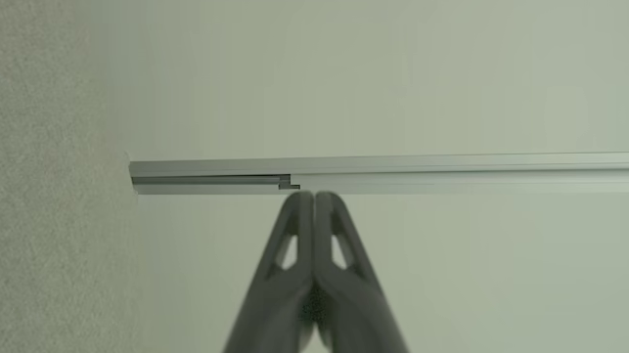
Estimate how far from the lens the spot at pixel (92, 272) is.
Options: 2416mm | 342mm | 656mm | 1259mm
342mm
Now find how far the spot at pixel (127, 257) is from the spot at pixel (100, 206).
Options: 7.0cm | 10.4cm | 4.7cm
7.0cm
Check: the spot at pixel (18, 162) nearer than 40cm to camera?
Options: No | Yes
Yes
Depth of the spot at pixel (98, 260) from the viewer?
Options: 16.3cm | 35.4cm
35.4cm
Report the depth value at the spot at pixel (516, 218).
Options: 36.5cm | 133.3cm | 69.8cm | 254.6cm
69.8cm
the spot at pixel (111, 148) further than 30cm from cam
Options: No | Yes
Yes
